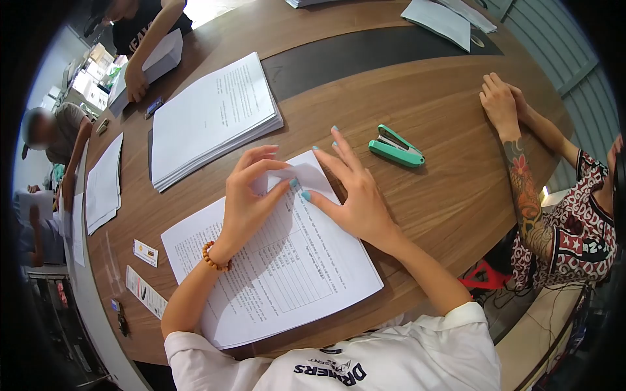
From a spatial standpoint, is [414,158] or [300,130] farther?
[300,130]

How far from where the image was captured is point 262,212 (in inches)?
9.12

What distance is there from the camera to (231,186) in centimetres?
21.7

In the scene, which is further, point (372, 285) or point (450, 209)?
point (450, 209)

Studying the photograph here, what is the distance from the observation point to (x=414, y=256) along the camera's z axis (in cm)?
23.3

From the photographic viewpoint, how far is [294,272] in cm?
25.0

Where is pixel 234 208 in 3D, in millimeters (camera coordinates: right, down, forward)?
(-100, 13, 218)

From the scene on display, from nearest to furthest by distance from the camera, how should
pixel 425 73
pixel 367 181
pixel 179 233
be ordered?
pixel 367 181
pixel 179 233
pixel 425 73

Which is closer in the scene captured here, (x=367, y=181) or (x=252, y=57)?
(x=367, y=181)

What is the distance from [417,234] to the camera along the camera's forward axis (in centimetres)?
28.9

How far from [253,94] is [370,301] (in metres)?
0.414

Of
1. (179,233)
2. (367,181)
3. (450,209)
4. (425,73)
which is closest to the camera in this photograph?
(367,181)

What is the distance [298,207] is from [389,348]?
22.6 centimetres

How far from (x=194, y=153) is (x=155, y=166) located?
11.9 centimetres

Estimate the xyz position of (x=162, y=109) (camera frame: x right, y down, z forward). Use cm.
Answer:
(-39.3, -21.9, 34.6)

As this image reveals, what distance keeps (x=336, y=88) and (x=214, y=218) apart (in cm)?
30.8

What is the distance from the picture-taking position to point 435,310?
0.249m

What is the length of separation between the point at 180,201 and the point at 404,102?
1.544 feet

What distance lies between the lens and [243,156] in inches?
9.72

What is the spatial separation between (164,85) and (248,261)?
1.794 feet

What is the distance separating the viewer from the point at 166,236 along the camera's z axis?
26.3 cm

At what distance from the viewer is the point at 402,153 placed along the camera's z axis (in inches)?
11.54

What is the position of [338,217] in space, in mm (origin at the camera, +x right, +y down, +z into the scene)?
(20, 23, 242)
